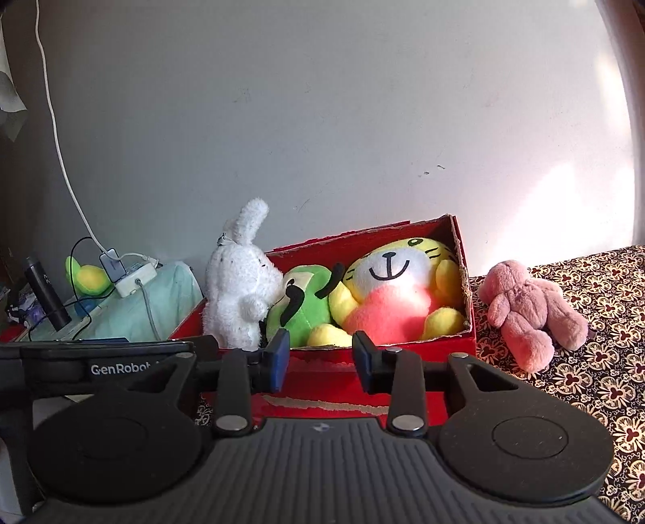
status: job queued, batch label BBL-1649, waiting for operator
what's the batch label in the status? BBL-1649
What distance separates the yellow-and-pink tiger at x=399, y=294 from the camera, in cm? Roughly 24.3 cm.
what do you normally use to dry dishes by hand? A dish towel
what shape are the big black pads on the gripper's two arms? Round, like flat discs
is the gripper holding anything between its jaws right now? No, nothing gripped
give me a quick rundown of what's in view A gripper faces an open red box holding several plush toys, including a white rabbit and a smiling yellow one. A pink plush lies on a flower-patterned cloth to the right, and there are cables and a power strip on the left. A plain pale wall fills the background.
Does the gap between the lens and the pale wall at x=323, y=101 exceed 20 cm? Yes.
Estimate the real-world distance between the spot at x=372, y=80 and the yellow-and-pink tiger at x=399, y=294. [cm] Roughly 29.2 cm.
